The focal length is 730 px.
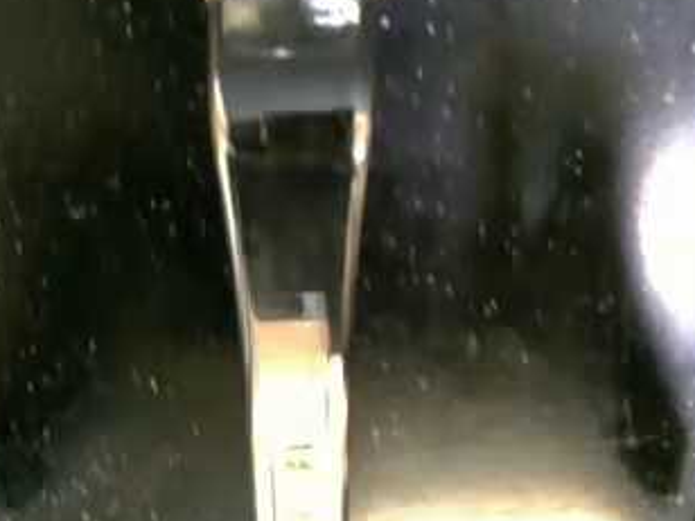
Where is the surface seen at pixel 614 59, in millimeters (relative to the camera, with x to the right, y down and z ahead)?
(30, -23, 83)

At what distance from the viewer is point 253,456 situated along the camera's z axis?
0.293 feet

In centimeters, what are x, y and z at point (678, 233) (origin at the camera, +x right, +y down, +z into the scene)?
(4.0, -0.3, 9.0)

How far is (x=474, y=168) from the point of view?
8.6 cm

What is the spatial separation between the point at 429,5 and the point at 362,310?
0.120ft

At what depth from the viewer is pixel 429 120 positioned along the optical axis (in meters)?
0.084

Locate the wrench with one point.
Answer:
[285,310]

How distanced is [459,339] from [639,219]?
2.6 cm

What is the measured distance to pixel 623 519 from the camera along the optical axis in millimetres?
104

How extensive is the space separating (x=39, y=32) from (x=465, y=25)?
0.047 meters

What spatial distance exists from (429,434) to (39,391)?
0.052 m

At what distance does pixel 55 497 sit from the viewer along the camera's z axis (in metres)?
0.099

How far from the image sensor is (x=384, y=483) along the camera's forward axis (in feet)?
0.329

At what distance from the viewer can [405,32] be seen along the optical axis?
0.264 ft

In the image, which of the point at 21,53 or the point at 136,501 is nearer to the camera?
the point at 21,53

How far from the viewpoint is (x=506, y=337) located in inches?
3.68
